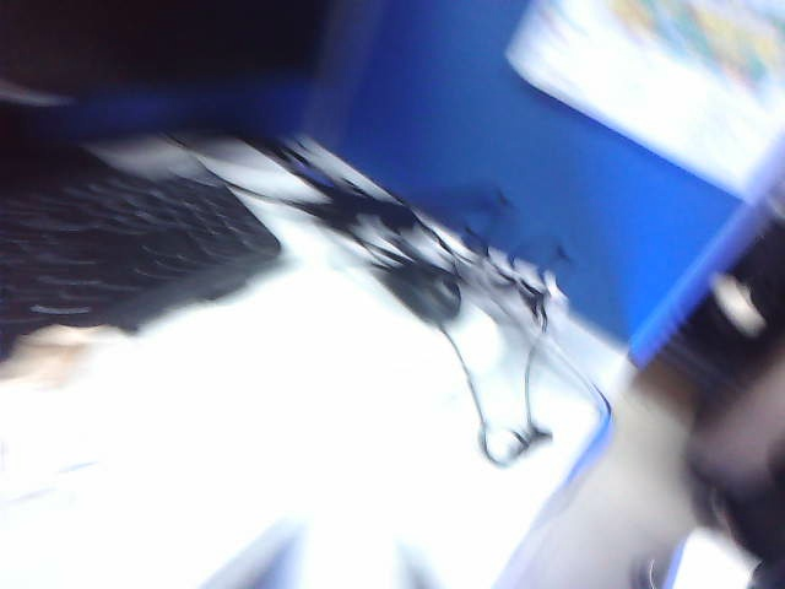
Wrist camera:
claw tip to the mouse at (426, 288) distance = 447mm
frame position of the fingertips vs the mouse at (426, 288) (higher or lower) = lower
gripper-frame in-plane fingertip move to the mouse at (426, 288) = 28mm to the right and 175mm down
